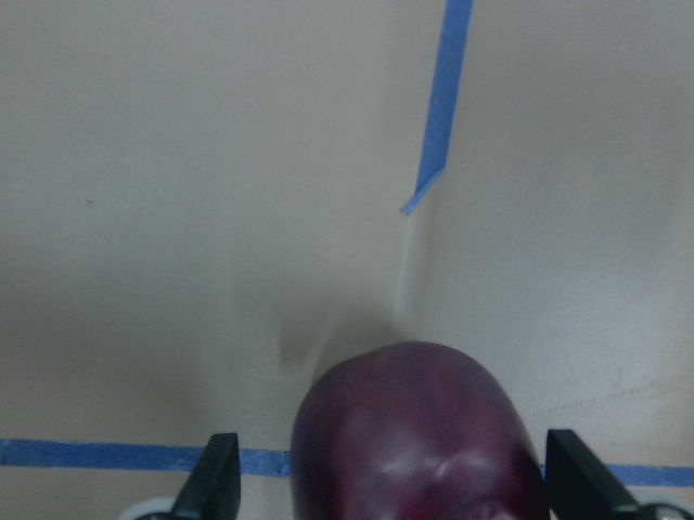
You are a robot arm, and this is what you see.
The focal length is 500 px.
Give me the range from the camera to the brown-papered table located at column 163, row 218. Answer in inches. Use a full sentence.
The distance from the camera to the brown-papered table located at column 163, row 218 comes out to 6.8 inches.
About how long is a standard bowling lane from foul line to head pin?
About 18 metres (60 feet)
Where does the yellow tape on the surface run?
The tape is blue, not yellow.
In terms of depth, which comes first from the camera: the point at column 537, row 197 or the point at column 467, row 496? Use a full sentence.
The nearer to the camera, of the point at column 537, row 197 and the point at column 467, row 496, is the point at column 467, row 496.
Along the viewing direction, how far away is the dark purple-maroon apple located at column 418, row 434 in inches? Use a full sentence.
The camera is separated from the dark purple-maroon apple located at column 418, row 434 by 5.5 inches.
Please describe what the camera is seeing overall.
A shiny, dark maroon rounded object that looks like an apple or plum sits at the bottom of the view, between two dark gripper fingers. The surface beneath it is plain and greyish-tan, with strips of tape stuck to it.
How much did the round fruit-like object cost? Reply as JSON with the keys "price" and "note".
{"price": null, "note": "The price can't be told from the photo."}
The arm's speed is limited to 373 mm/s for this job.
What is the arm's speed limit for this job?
373 mm/s
